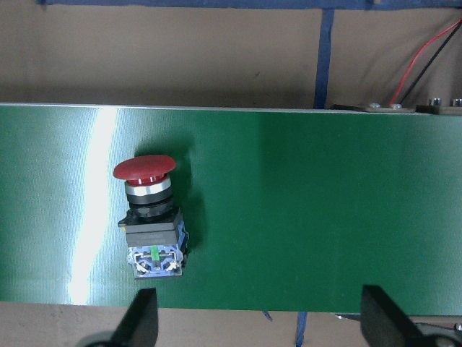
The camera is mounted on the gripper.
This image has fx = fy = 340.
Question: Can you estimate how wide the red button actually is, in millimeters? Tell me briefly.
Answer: Best guess: 18 mm.

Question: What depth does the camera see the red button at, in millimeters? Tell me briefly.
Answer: Roughly 206 mm from the viewpoint.

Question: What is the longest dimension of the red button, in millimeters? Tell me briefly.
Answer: Estimated 39 mm.

